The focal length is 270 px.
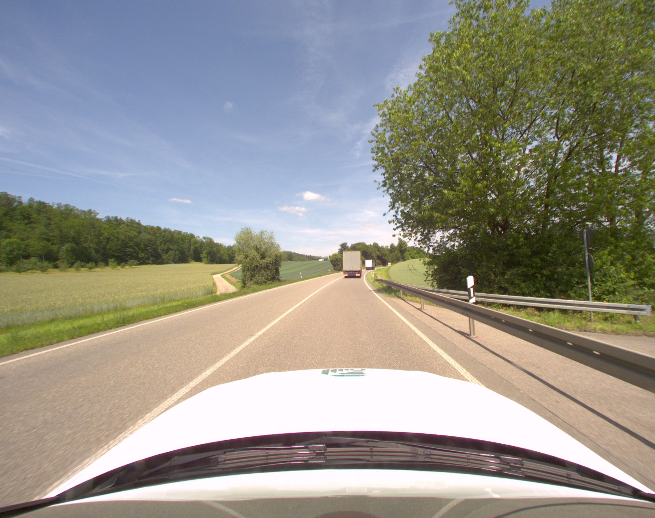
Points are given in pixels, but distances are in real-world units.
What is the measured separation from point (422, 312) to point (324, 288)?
11668 mm

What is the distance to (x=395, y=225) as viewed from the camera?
15.9m

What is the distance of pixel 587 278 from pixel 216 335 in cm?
1295

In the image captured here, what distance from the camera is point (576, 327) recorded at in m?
7.72

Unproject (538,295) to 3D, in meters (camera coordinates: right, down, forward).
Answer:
(8.43, 1.43, 10.46)

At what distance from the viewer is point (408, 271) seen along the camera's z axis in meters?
75.6

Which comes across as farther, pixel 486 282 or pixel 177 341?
pixel 486 282

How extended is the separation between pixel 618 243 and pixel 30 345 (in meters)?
17.6

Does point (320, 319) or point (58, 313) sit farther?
point (58, 313)

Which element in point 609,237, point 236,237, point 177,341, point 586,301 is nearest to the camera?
point 177,341

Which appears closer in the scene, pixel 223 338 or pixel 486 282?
pixel 223 338

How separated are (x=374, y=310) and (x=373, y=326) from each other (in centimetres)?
256

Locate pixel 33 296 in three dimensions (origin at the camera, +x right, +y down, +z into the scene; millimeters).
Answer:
(-33888, 4251, 32905)

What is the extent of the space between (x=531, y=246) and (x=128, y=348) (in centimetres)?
1352

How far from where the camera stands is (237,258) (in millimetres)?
37861

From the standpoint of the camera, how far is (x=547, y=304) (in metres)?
8.90

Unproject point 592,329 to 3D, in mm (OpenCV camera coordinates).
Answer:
(7727, 2022, 7528)

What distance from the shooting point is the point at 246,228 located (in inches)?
1636

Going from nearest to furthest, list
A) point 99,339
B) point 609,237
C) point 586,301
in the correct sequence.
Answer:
point 99,339 → point 586,301 → point 609,237

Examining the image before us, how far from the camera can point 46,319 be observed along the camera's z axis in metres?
18.4

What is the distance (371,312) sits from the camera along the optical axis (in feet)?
29.5

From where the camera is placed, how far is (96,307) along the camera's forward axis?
2143 cm

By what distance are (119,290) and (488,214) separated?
4204cm
